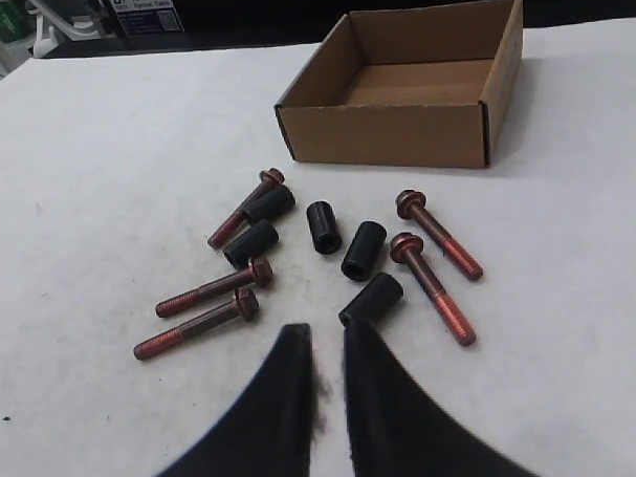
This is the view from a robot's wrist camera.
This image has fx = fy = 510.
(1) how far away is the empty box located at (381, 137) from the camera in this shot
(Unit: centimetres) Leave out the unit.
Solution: 34.4
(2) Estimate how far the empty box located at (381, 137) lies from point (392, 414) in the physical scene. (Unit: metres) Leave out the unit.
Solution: 0.279
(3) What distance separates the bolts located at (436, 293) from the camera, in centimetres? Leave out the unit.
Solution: 26.2
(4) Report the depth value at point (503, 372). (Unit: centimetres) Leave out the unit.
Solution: 23.5
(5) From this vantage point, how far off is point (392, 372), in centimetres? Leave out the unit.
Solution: 9.7
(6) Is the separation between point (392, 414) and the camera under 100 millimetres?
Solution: Yes
